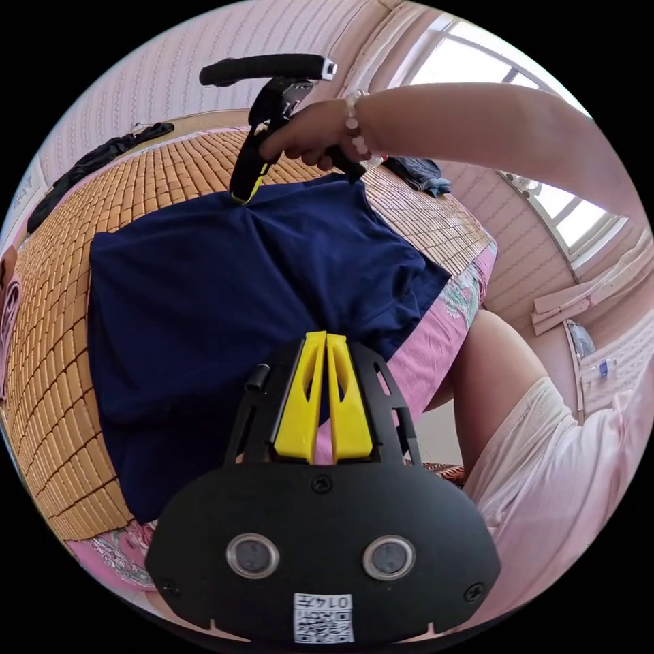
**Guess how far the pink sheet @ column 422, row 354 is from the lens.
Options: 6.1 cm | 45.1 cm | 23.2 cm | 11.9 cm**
23.2 cm

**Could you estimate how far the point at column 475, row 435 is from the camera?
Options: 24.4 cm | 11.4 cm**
24.4 cm

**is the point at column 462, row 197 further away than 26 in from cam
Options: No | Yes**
Yes

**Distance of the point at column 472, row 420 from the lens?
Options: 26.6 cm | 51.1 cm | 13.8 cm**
26.6 cm

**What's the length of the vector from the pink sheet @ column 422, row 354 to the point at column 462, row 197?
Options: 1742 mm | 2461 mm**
1742 mm

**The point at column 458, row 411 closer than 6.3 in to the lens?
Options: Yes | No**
No

